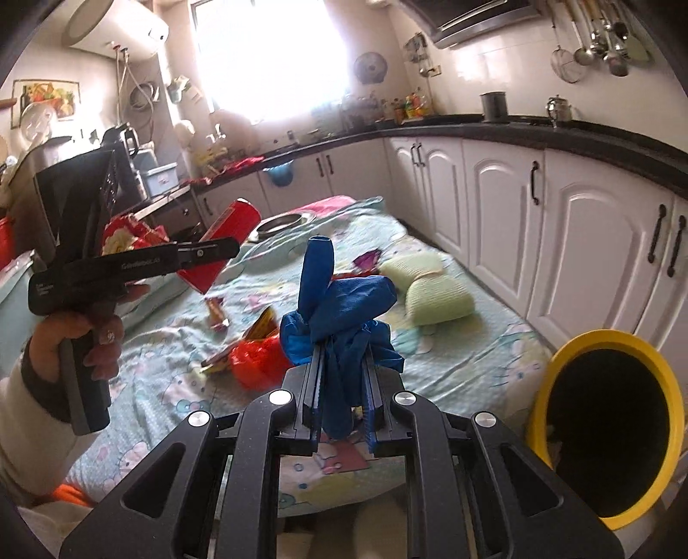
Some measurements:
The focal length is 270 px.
1. When you look at this photo, can you tell me which of the two, point [429, 150] or point [455, 336], is positioned farther away from the camera that took it?
A. point [429, 150]
B. point [455, 336]
A
2. Ranking point [330, 397] and point [514, 192] by distance from the camera, which comes out farther?
A. point [514, 192]
B. point [330, 397]
A
3. How much distance separates the camera from point [168, 327]?
A. 830mm
B. 1662mm
C. 3327mm
D. 415mm
D
4. I want the one farther from the camera, point [456, 83] or point [345, 386].
A. point [456, 83]
B. point [345, 386]
A
5. Measure how far point [514, 192] and point [455, 336] are from each other.
A. 195mm
B. 294mm
C. 443mm
D. 667mm
D
